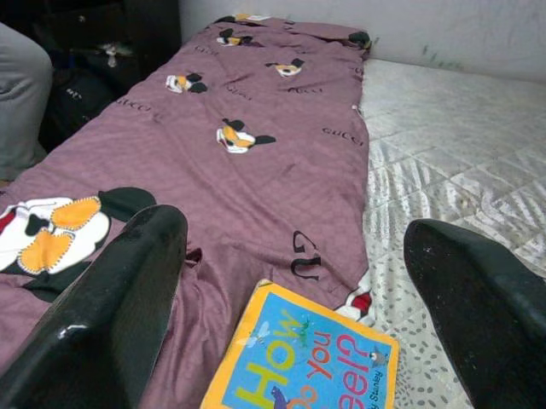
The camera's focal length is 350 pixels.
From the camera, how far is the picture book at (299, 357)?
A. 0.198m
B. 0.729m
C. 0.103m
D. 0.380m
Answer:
D
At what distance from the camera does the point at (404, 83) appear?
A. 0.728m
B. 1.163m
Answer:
B
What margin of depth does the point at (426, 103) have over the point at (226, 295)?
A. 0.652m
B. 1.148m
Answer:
A
